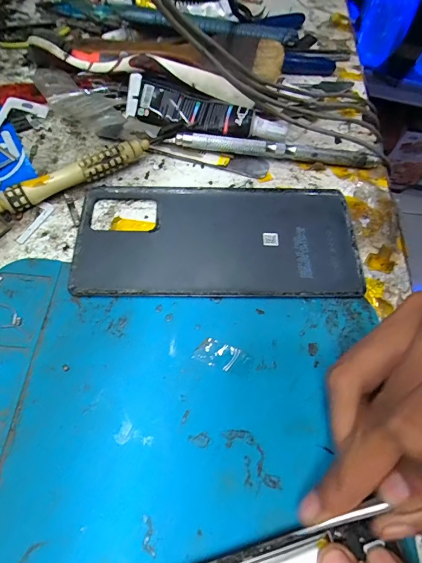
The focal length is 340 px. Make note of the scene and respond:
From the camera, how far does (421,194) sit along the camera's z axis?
1383 millimetres

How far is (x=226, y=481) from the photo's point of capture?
137 millimetres

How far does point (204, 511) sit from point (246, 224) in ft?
0.459

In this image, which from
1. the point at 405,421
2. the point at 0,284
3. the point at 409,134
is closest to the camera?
the point at 405,421

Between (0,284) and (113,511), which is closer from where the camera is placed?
(113,511)

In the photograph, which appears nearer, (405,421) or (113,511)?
(405,421)

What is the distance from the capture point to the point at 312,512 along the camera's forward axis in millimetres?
122

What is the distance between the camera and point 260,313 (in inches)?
6.71

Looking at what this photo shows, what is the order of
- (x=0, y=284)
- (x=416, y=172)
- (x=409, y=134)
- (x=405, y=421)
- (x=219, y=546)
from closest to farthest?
1. (x=405, y=421)
2. (x=219, y=546)
3. (x=0, y=284)
4. (x=409, y=134)
5. (x=416, y=172)

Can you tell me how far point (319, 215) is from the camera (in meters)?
0.196

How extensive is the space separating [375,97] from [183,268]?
109.1 centimetres

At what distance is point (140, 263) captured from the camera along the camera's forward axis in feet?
0.589

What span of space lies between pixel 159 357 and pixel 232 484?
0.062m

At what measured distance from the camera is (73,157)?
214mm

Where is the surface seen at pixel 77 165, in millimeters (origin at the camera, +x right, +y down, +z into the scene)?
(-76, -66, 191)

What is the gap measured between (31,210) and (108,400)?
11.9 cm

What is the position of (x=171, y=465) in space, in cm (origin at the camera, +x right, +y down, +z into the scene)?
(-1.6, 7.6, 13.9)

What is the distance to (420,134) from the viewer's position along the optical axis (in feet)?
3.691

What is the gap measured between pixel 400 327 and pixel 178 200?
0.131 metres

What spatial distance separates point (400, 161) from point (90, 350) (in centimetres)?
140.0

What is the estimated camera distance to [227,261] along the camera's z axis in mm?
184

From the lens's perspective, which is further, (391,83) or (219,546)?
(391,83)

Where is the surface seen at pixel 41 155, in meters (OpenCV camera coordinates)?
(-0.108, -0.080, 0.213)
